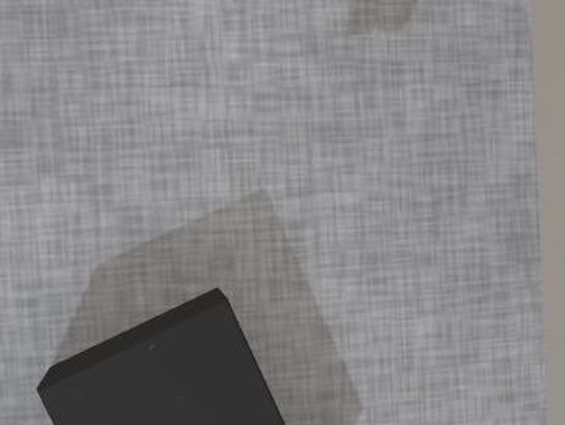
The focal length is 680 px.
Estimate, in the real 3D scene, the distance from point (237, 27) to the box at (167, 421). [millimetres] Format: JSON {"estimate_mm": 119}
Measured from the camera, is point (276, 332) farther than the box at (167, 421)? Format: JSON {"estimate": true}
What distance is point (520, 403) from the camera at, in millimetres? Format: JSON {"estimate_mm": 231}
